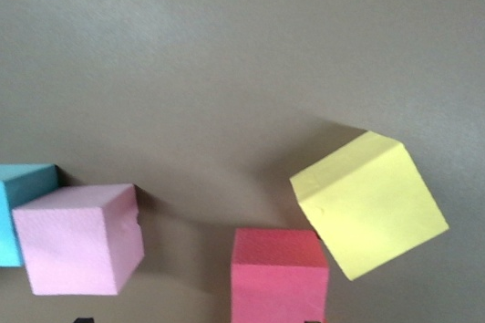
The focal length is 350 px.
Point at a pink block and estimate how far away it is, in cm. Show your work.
Position in the image: (79, 234)
Edge pixels: (21, 250), (141, 233)
Apparent size = sqrt((141 - 21)**2 + (250 - 233)**2) = 121 px
Physical size ~ 8.2 cm
Depth = focal length * physical size / apparent size = 350 * 8.2 / 121 = 23.7 cm
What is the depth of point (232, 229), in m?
0.276
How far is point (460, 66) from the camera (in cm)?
22.7
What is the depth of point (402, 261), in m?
0.271
